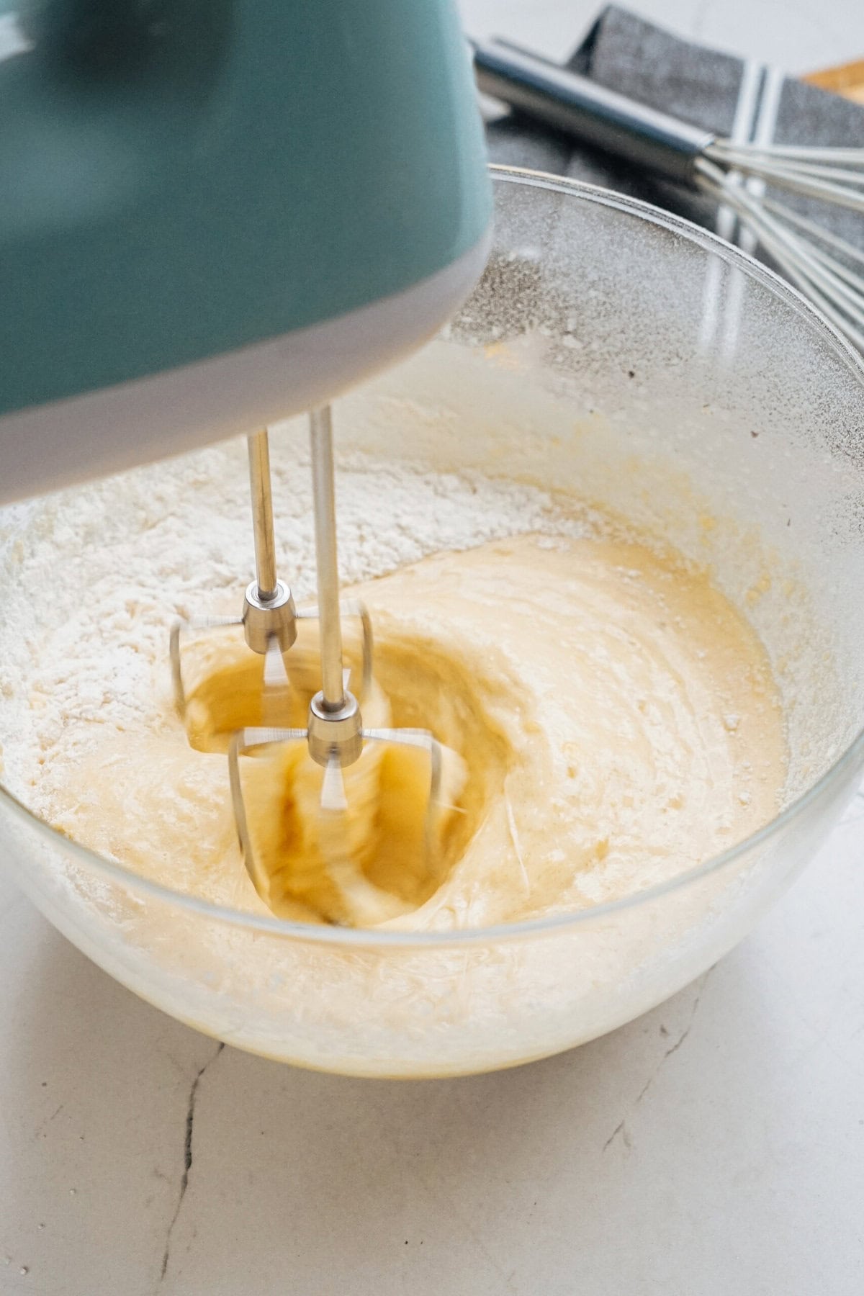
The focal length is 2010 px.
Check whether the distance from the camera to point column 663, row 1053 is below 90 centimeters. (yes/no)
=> Yes.
